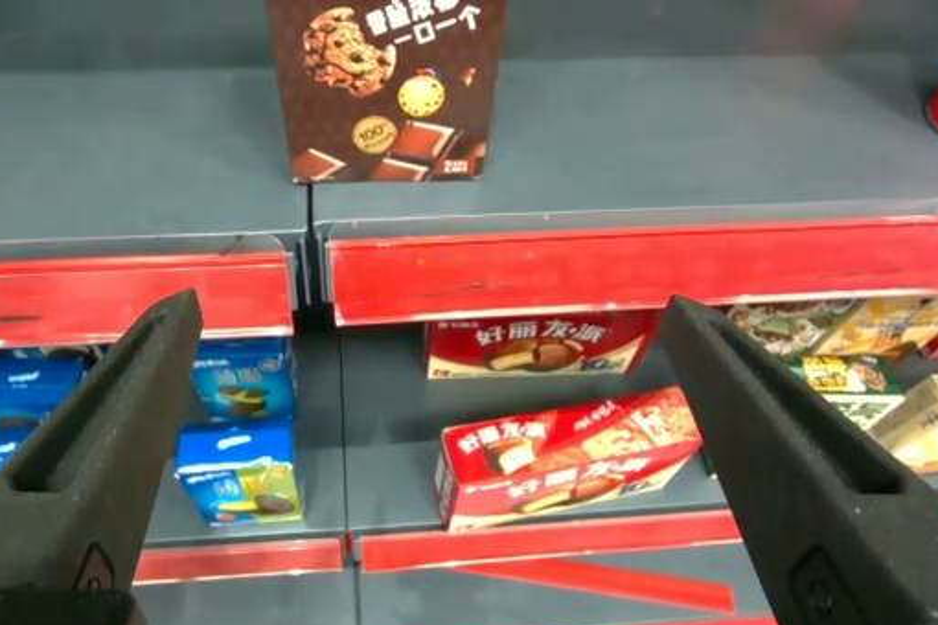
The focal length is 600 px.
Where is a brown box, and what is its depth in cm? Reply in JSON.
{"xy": [385, 61], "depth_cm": 25.2}
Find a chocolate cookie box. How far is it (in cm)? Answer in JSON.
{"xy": [528, 465], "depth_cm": 55.7}
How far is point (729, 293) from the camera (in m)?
0.325
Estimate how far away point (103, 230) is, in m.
0.274
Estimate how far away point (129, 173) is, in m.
0.298
